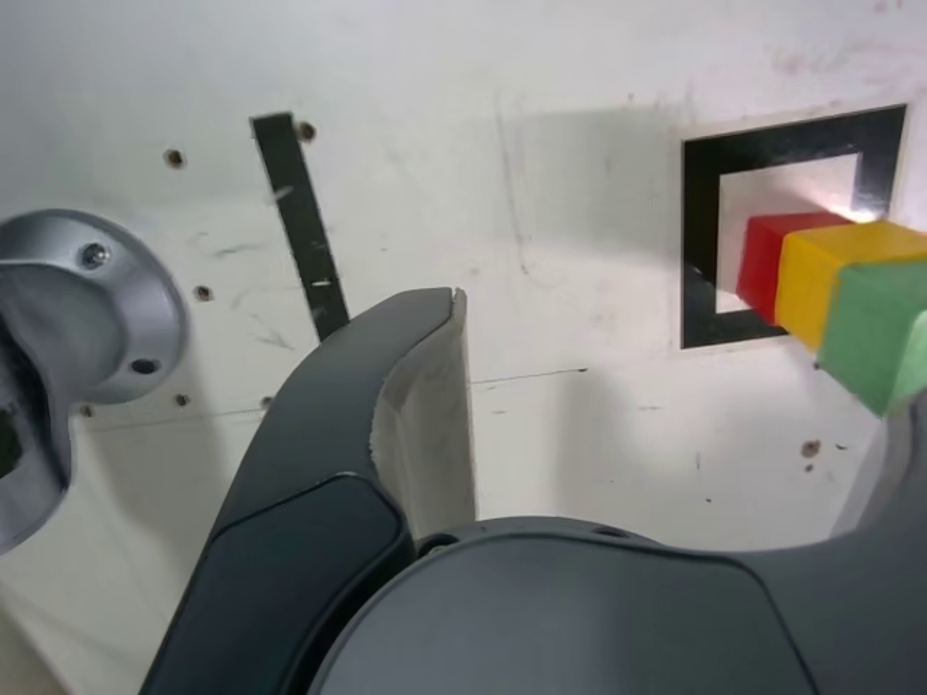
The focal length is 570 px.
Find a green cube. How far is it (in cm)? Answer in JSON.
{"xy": [874, 351], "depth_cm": 18.6}
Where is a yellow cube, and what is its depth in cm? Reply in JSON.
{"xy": [816, 254], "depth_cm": 21.5}
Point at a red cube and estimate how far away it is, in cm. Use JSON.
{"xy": [758, 281], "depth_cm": 26.5}
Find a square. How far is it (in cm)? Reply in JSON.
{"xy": [866, 133], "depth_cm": 25.3}
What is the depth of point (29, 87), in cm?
25.2
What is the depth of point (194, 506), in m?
0.359
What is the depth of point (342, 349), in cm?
9.7
